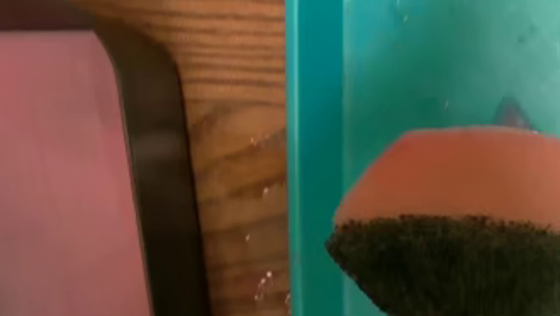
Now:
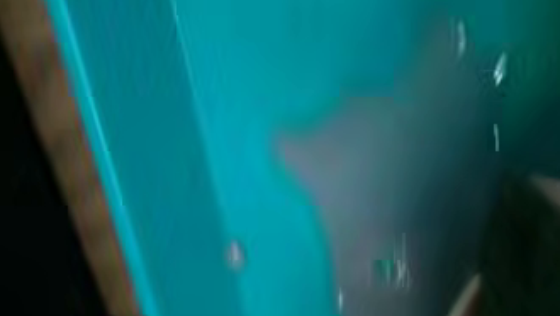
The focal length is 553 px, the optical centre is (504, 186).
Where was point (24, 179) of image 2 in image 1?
[186, 196]
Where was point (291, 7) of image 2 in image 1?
[417, 104]
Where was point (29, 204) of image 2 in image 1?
[187, 215]
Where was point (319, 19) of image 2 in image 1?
[434, 112]
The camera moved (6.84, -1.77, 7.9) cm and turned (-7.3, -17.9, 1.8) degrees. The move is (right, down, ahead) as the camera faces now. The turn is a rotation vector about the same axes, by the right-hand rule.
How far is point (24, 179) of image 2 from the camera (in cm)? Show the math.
In image 1: (186, 196)
Lens distortion: too large to triangulate
Estimated depth ≈ 13.0 cm
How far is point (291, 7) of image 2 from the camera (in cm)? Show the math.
In image 1: (417, 104)
Lens distortion: small
Without the rotation = (417, 104) rotated by (7.3, 17.9, -1.8) degrees = (588, 30)
Disparity in x = 588 − 291 = 297 px
Pixels from centre = 588 − 504 = 84 px
Depth = (focal length × move right − pixels from centre × move ahead) ÷ disparity = (553 × 6.84 − 84 × 7.9) ÷ 297 = (3782.52 − 663.6) ÷ 297 = 3118.92 ÷ 297 = 10.5 cm
